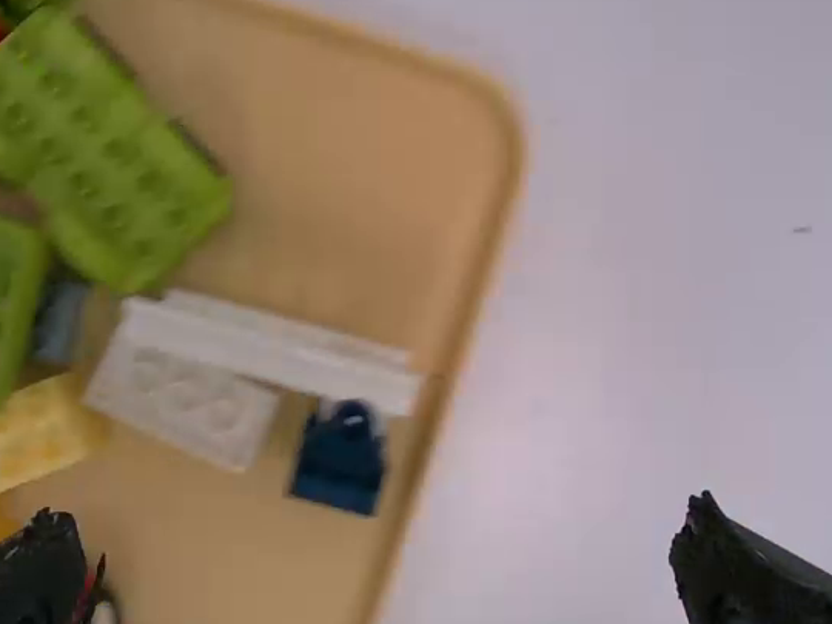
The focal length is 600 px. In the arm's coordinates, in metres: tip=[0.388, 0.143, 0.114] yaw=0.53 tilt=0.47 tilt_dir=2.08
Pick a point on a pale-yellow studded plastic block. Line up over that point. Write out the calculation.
Pale-yellow studded plastic block: pixel (42, 433)
Where the gripper would land: (369, 434)
Offset right in the picture ~ -0.116 m
Offset up in the picture ~ 0.000 m
Picture right, in the arm's axes = (cos(yaw), sin(yaw)) = (cos(0.53), sin(0.53)) = (0.863, 0.506)
Picture up, in the arm's axes = (-sin(yaw), cos(yaw)) = (-0.506, 0.863)
Move = offset right * picture right + offset up * picture up = -0.116 * (0.863, 0.506) + 0.000 * (-0.506, 0.863) = (-0.100, -0.059) m
Target = tip + move = (0.388, 0.143) + (-0.100, -0.059) = (0.288, 0.084) m
Distance to move = sqrt((-0.100)**2 + (-0.059)**2) = 0.116 m
Lined up before the move (within 0.02 m)? 0.116 >= 0.02, so no
